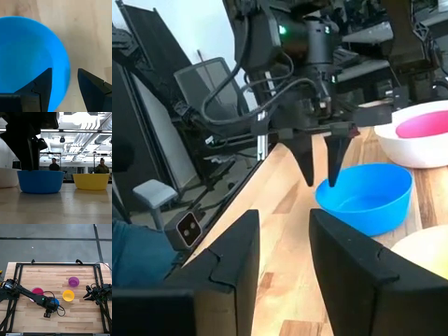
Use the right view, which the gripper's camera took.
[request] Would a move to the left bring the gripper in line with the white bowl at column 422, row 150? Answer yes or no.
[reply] No.
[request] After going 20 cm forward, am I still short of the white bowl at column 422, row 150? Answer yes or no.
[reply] Yes.
